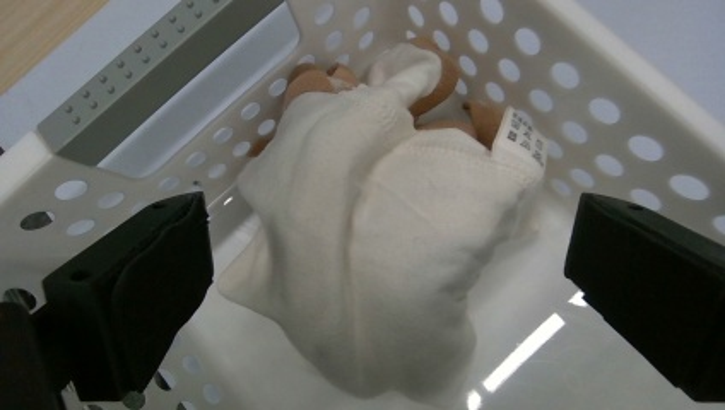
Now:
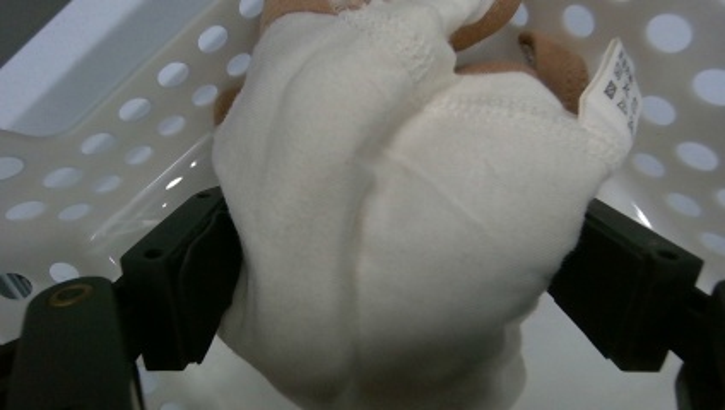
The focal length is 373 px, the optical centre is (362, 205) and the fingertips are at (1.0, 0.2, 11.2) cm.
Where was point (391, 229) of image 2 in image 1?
[369, 222]
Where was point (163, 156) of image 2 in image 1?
[209, 193]
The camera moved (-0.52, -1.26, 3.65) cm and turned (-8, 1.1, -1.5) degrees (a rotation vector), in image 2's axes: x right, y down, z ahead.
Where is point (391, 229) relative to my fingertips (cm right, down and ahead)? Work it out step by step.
Match in image 1: (369, 222)
Lens distortion: small
Corrected for the turn = (369, 222) rotated by (8, -1.1, 1.5) degrees = (362, 170)
Disparity in y = 170 - 229 = -59 px
Pixels from centre = 170 - 205 = -35 px
Depth = (focal length * move down - pixels from centre * move ahead) / disparity = (373 * (-1.26) - (-35) * 3.65) / (-59) = (-469.98 - (-127.75)) / (-59) = -342.23 / (-59) = 5.8 cm
Right of the camera = (x - centre x) * depth / focal length = (391 - 362) * 5.8 / 373 = 0.5 cm
Down from the camera = (y - centre y) * depth / focal length = (229 - 205) * 5.8 / 373 = 0.4 cm
Offset = (right, down, depth) - fingertips = (0.5, 0.4, 5.8) - (1.0, 0.2, 11.2) = (-0.5, 0.2, -5.4) cm
Would the fingertips close on that exact spot? no
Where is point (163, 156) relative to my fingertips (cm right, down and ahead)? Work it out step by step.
Match in image 1: (209, 193)
Lens distortion: small
Corrected for the turn = (209, 193) rotated by (8, -1.1, 1.5) degrees = (199, 136)
Disparity in x = 199 - 163 = 36 px
Pixels from centre = 199 - 362 = -163 px
Depth = (focal length * move right - pixels from centre * move ahead) / disparity = (373 * (-0.52) - (-163) * 3.65) / 36 = (-193.96 - (-594.95)) / 36 = 400.99 / 36 = 11.1 cm
Right of the camera = (x - centre x) * depth / focal length = (163 - 362) * 11.1 / 373 = -5.9 cm
Down from the camera = (y - centre y) * depth / focal length = (156 - 205) * 11.1 / 373 = -1.5 cm
Offset = (right, down, depth) - fingertips = (-5.9, -1.5, 11.1) - (1.0, 0.2, 11.2) = (-6.9, -1.7, -0.1) cm
Would the fingertips close on that exact spot? no
